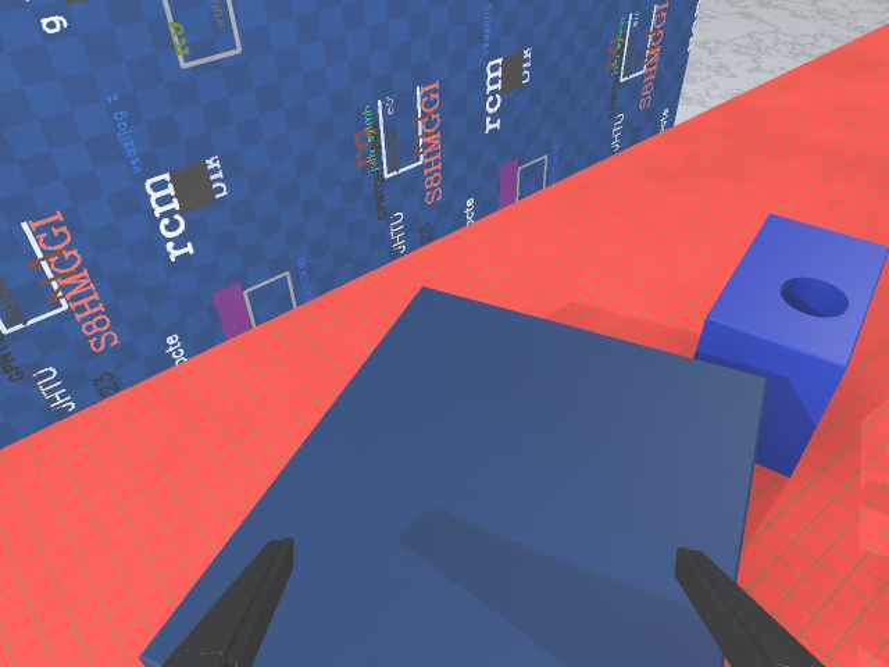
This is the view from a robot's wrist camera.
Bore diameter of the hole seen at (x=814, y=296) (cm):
2.1
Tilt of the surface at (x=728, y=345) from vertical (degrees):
0
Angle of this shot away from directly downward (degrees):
48
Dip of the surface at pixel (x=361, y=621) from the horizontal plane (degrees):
0
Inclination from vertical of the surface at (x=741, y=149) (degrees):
90
